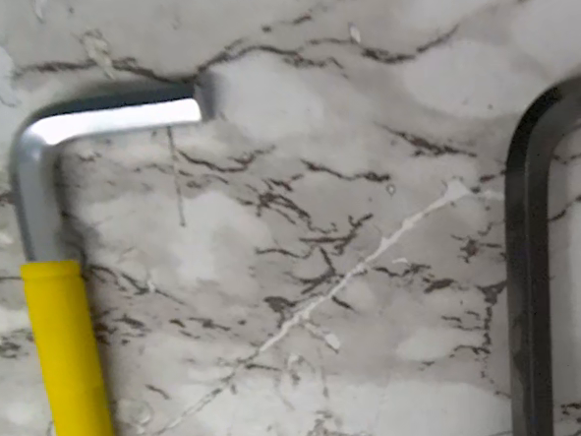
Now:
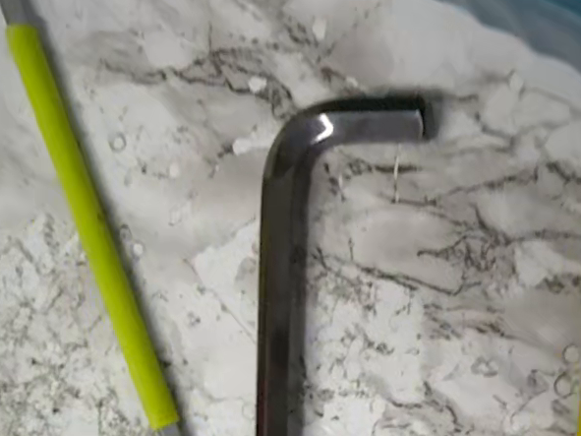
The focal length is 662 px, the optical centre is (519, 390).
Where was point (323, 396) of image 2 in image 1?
out of view
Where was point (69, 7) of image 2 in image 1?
out of view
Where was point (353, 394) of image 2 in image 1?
out of view
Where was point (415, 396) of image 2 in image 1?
out of view
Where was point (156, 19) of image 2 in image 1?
out of view
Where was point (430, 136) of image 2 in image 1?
out of view
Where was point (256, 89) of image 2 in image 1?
out of view
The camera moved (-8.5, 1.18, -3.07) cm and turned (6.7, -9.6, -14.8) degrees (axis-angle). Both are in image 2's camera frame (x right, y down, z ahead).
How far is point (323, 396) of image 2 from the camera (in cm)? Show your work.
In image 1: out of view, so can't triangulate
Depth ≈ 19.1 cm
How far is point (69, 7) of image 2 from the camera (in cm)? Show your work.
In image 1: out of view, so can't triangulate
Depth ≈ 20.2 cm
